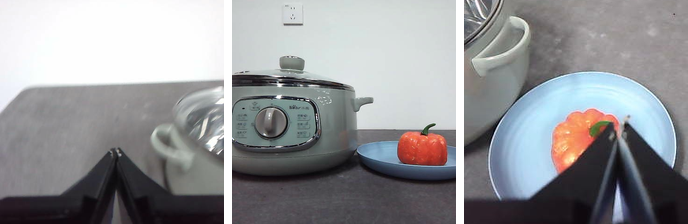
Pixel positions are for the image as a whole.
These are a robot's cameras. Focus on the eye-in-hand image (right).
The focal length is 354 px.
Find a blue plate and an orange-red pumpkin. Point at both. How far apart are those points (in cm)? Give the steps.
Blue plate: at (529, 134), depth ~ 41.5 cm
Orange-red pumpkin: at (573, 137), depth ~ 34.6 cm
Gap across the image ~ 6.1 cm
Depth gap = 41.5 - 34.6 = 6.9 cm
Distance = sqrt(gap across the image**2 + depth gap**2) = sqrt(6.1**2 + 6.9**2) = 9.2 cm
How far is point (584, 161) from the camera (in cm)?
9.6
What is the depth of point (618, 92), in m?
0.444
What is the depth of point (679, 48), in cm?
51.1
